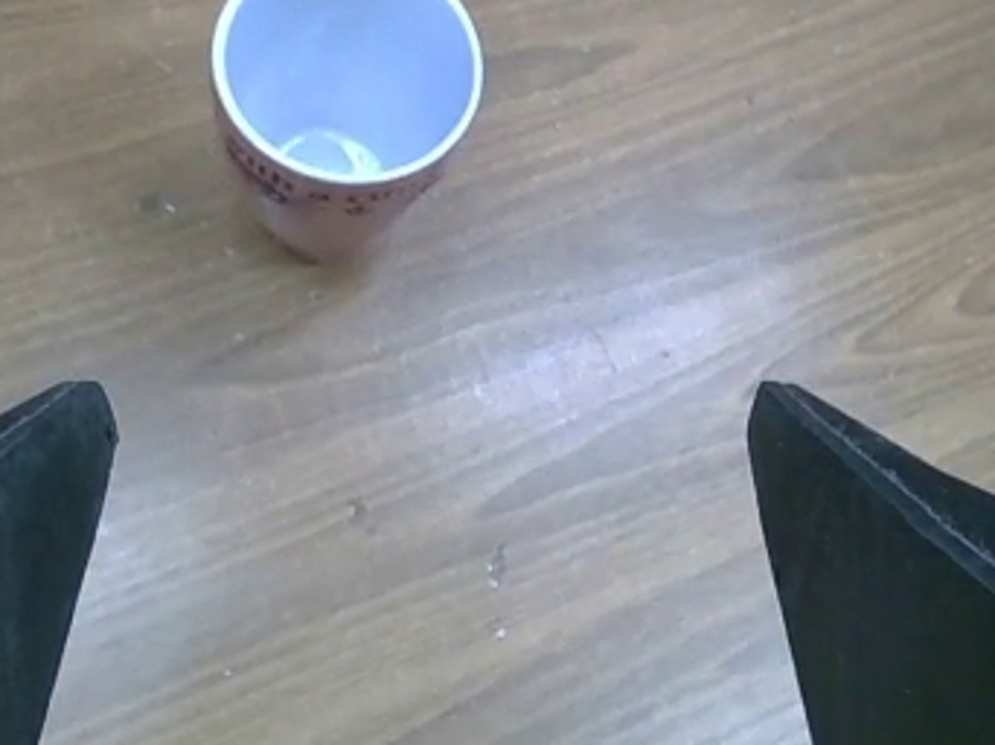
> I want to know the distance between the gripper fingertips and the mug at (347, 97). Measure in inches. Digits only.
8.4
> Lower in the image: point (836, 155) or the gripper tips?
the gripper tips
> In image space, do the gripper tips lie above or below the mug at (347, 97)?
below
